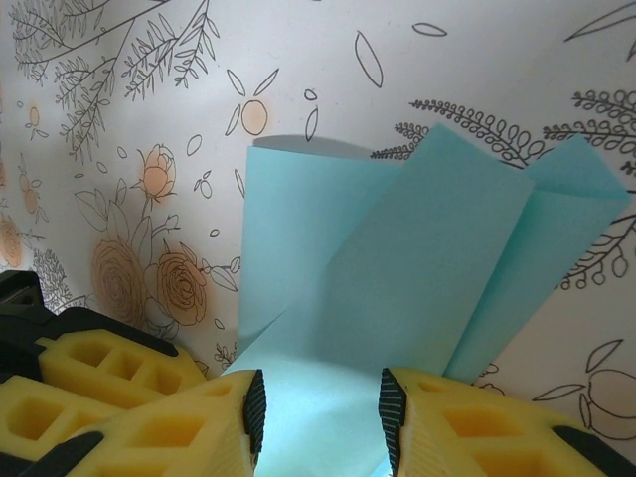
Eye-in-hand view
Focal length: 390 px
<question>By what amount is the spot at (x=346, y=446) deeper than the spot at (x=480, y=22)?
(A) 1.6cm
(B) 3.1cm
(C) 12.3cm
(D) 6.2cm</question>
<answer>B</answer>
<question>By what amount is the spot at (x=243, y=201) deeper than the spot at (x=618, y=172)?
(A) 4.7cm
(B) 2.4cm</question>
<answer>A</answer>
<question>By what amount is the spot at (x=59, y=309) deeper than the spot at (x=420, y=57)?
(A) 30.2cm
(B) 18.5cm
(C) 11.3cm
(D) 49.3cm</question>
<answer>C</answer>
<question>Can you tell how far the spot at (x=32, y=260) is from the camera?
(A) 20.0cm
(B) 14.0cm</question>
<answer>A</answer>
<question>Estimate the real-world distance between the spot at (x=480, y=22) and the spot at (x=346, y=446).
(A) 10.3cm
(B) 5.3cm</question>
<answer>A</answer>
